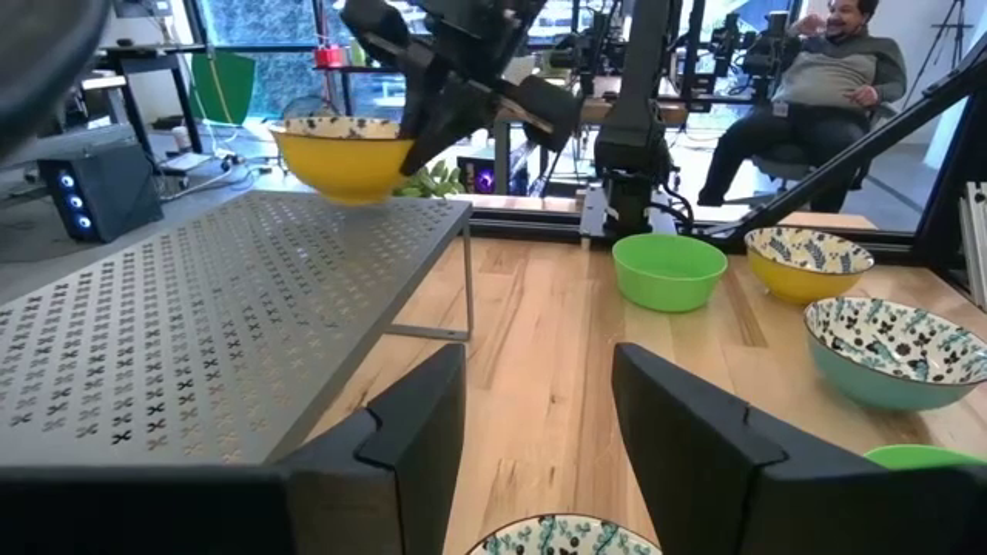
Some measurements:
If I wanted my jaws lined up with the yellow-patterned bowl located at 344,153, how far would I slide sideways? left: 11.5cm
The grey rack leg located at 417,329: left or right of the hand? left
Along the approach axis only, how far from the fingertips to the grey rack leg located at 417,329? 35.4cm
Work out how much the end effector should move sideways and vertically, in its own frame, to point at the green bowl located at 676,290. right: 16.8cm, down: 12.3cm
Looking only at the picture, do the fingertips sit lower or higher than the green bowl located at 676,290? lower
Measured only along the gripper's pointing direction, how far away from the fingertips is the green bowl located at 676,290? 37.0cm
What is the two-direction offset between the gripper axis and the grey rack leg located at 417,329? left: 9.1cm, down: 15.8cm
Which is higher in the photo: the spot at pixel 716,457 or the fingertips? the fingertips
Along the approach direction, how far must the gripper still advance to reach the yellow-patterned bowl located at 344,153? 25.2cm
